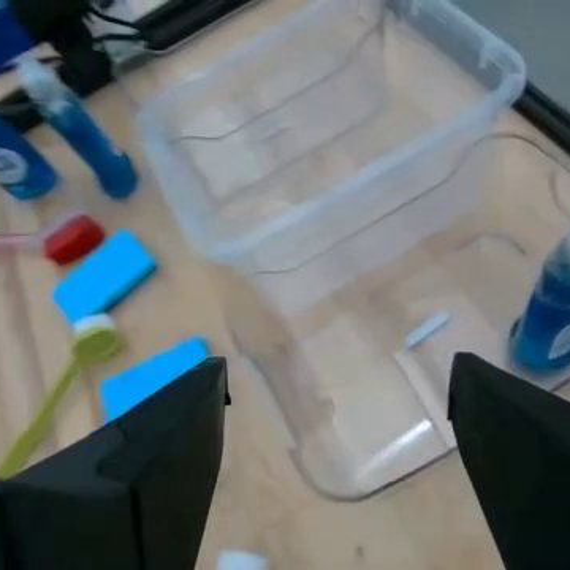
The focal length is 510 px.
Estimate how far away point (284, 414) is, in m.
0.416
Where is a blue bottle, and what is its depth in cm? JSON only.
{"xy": [57, 103], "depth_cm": 47.9}
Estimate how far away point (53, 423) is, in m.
0.469
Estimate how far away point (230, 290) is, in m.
0.489
